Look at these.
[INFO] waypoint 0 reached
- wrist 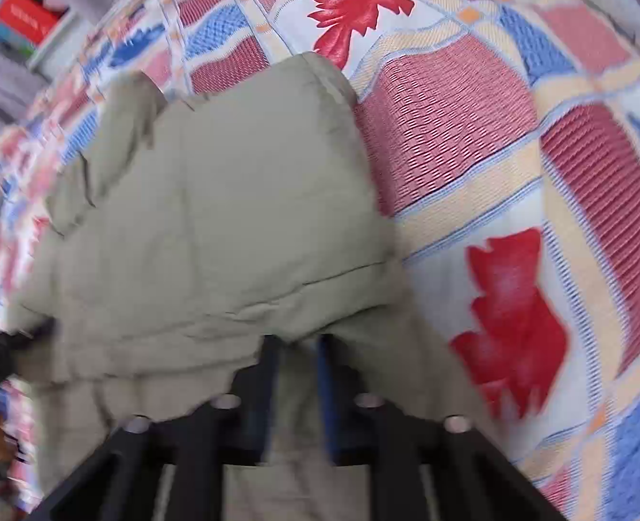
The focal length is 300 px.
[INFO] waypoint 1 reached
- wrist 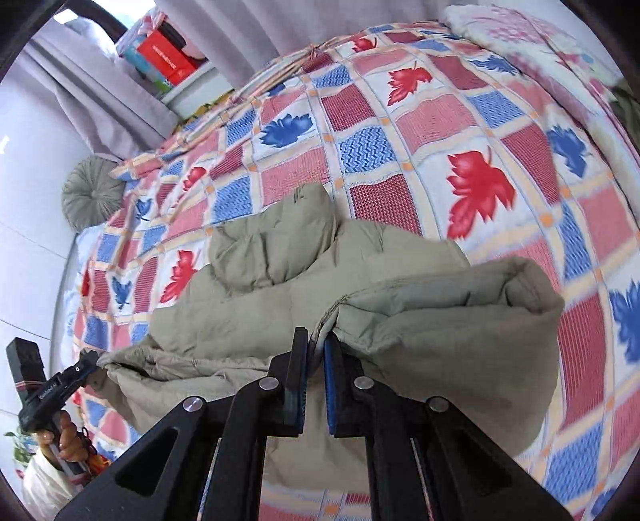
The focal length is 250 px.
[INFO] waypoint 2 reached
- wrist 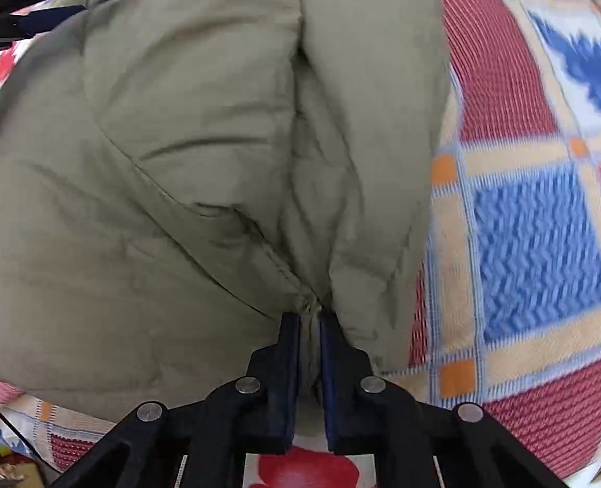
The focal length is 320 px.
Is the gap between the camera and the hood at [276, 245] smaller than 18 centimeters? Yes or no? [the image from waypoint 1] No.
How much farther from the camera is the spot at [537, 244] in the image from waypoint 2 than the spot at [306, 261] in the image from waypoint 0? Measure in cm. 2.8
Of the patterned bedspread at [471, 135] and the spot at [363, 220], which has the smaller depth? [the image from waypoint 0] spot at [363, 220]
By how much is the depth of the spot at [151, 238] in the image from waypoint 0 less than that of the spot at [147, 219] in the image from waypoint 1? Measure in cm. 45.8
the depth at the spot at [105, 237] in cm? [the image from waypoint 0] 19.5
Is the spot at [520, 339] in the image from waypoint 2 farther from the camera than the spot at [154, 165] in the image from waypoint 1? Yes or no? No.
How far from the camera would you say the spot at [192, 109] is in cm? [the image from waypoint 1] 87.7
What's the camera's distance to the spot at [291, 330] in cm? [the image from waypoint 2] 10.0
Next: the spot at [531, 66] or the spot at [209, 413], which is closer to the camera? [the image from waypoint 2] spot at [209, 413]
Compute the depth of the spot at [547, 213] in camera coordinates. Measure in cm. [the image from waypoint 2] 15.4
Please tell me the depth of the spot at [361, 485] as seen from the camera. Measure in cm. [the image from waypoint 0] 10.3
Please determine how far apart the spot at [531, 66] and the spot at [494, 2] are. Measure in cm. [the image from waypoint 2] 7.2
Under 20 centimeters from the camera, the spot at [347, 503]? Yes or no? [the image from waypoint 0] Yes.
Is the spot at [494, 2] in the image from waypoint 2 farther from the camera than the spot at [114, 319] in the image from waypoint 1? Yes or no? No.
